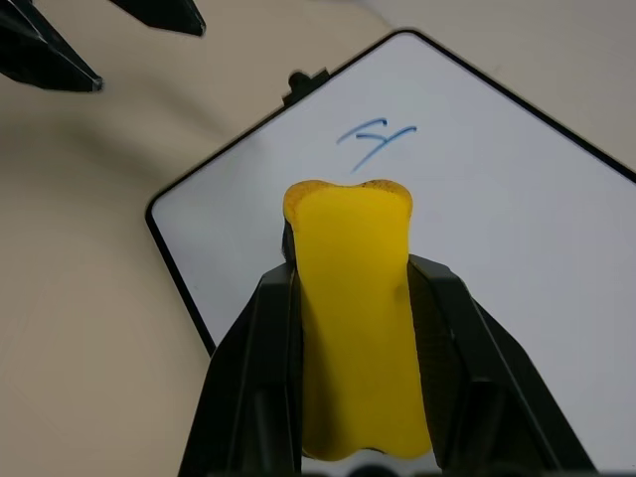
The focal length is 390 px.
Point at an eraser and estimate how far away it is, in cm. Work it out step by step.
Pixel: (355, 299)
Opposite edges: (346, 186), (367, 448)
Span in the image = √((367 - 346)² + (448 - 186)²) = 263 px
Real span ≈ 6.2 cm
Depth = focal length × real span / span in the image = 390 × 6.2 / 263 = 9.2 cm
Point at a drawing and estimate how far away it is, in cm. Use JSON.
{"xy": [378, 137], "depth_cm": 21.3}
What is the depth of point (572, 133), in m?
0.19
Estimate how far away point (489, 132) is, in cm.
19.9
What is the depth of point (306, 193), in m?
0.10
